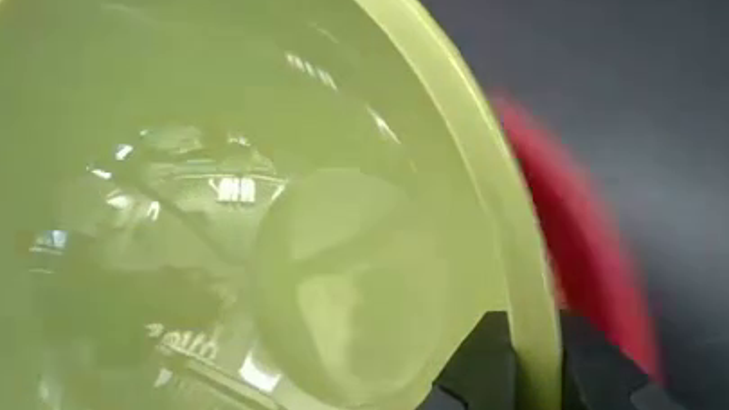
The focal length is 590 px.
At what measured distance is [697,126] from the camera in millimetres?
282

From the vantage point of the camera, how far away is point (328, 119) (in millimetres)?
151

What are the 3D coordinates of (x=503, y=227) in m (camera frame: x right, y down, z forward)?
(0.021, 0.003, 0.086)

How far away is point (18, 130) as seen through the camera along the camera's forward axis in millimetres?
178

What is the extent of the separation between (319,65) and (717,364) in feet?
0.773

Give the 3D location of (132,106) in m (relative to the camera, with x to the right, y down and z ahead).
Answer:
(-0.064, -0.027, 0.175)

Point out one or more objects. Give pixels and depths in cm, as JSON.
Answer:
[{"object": "olive-green bowl", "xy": [233, 276], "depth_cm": 17.7}]

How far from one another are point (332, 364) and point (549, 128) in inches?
8.50

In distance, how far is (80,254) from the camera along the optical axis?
188mm

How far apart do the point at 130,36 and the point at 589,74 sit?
242 millimetres

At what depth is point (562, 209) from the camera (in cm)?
21.9

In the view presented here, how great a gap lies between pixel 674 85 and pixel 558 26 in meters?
0.075

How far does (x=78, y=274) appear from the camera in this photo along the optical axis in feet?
0.616

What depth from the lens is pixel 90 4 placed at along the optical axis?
0.155 m

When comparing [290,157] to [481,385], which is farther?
[290,157]

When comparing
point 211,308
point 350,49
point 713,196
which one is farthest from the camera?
point 713,196

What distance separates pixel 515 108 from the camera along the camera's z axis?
0.333 m
